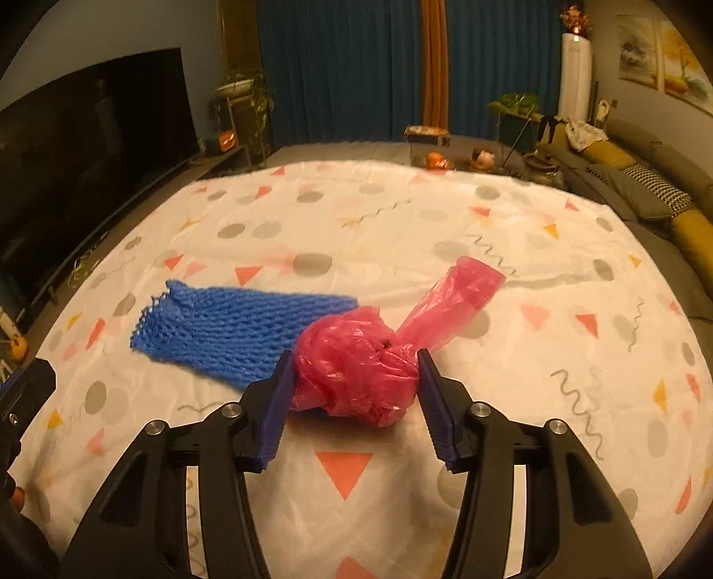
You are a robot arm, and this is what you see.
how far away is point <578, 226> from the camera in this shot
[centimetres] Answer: 25.8
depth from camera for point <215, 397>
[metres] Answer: 0.141
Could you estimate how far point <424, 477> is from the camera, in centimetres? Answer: 10.7
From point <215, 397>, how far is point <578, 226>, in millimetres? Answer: 413
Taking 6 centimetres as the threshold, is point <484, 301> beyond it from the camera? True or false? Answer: True
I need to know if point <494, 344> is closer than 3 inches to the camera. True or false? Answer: False
